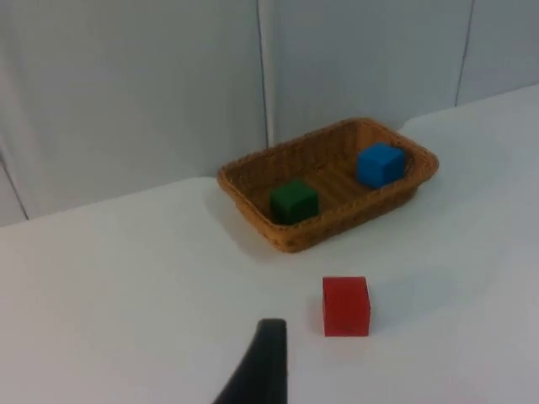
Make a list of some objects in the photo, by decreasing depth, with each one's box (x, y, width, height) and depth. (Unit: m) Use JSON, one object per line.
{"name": "brown wicker basket", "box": [217, 119, 222, 133], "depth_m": 0.848}
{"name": "blue cube", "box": [356, 143, 50, 46], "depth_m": 0.754}
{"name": "green cube", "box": [270, 179, 49, 47], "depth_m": 0.689}
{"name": "red cube", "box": [323, 277, 48, 60], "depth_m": 0.559}

